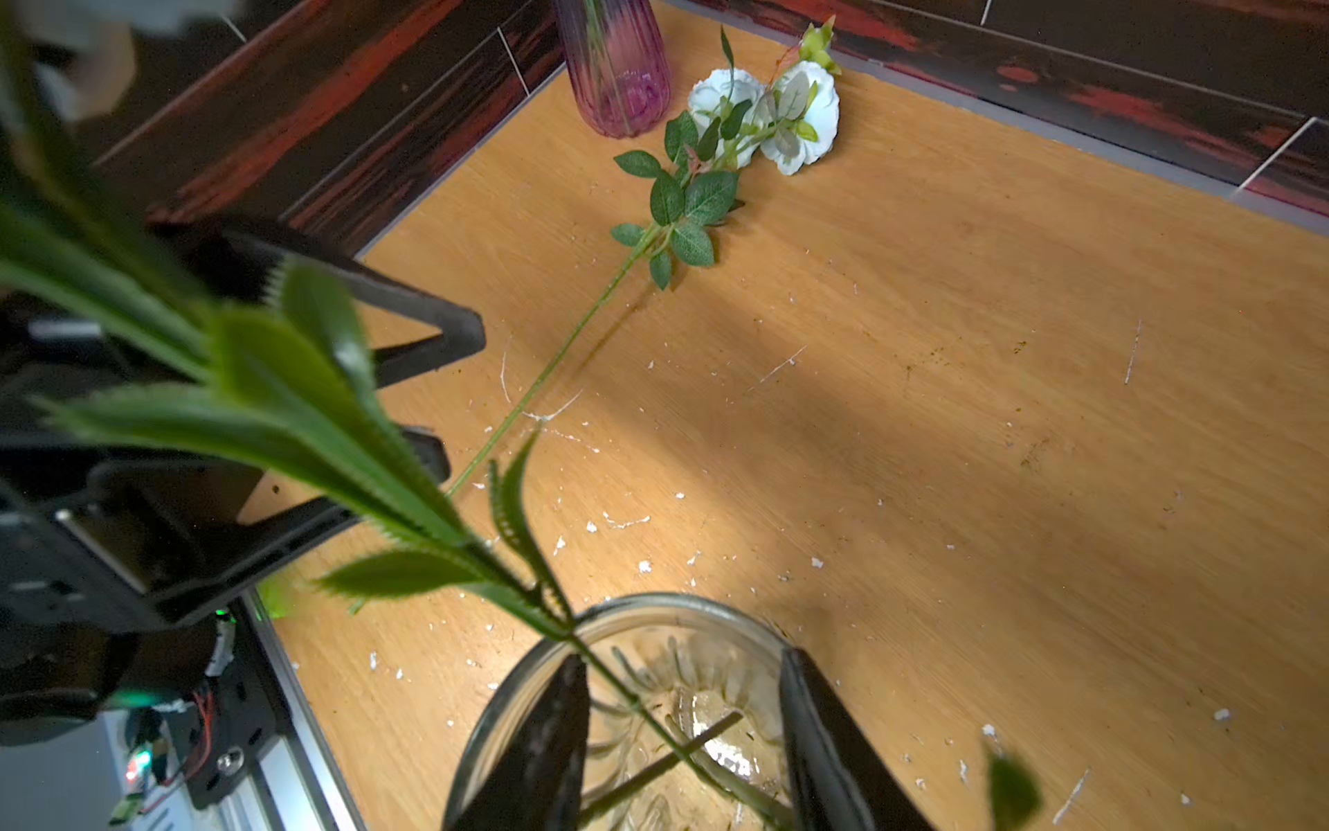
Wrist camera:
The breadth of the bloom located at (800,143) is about 0.053 meters.
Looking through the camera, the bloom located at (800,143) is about 0.416 meters away.
